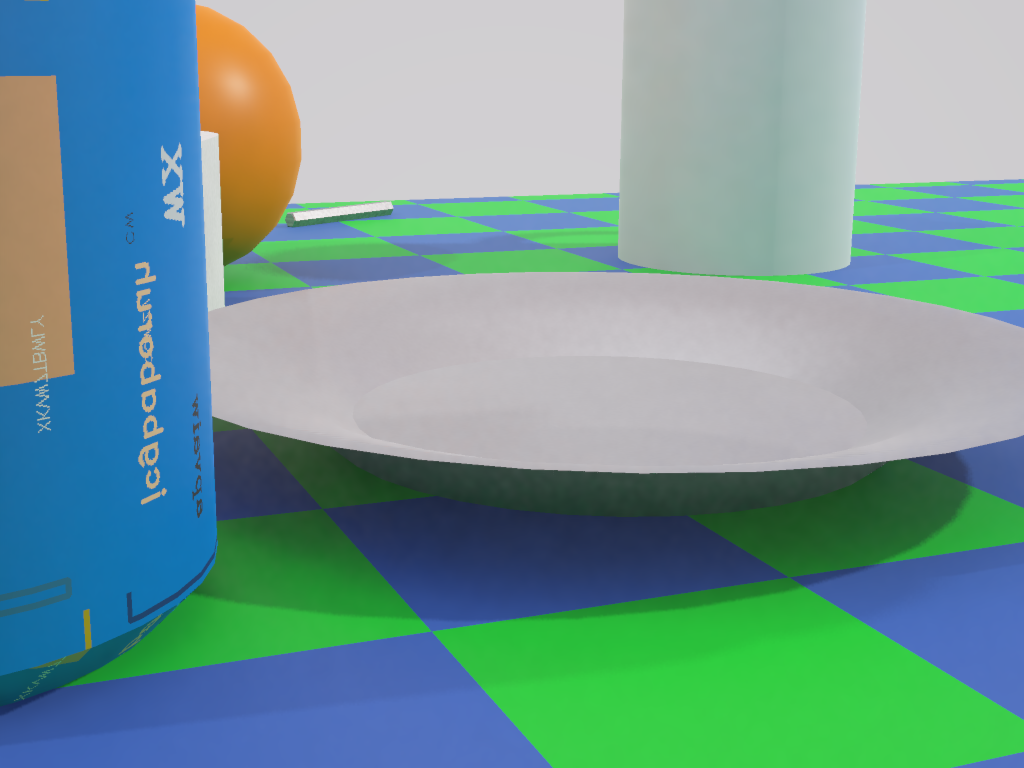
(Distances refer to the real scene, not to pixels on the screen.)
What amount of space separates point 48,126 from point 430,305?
0.560ft

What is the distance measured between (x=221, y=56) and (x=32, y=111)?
253 mm

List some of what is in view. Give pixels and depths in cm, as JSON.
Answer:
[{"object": "mug", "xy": [739, 135], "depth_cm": 41.5}]

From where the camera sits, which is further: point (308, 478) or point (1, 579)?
point (308, 478)

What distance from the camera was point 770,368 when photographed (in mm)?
280

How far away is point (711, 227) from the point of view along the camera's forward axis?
1.386 ft

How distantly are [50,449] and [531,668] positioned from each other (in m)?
0.055

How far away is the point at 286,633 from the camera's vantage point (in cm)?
16.4

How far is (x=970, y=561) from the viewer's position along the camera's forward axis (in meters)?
0.189

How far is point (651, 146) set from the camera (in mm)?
430

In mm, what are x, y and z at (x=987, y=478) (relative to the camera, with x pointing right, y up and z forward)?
(75, -15, 226)

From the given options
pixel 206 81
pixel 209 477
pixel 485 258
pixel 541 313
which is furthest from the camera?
pixel 485 258

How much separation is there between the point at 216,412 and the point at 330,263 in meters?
0.247

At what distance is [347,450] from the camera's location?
216mm

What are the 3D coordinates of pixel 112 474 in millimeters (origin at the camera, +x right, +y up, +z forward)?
(-40, -9, 145)

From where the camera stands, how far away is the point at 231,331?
263 millimetres

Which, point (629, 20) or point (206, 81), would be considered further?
point (629, 20)

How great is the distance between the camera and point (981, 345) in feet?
0.847
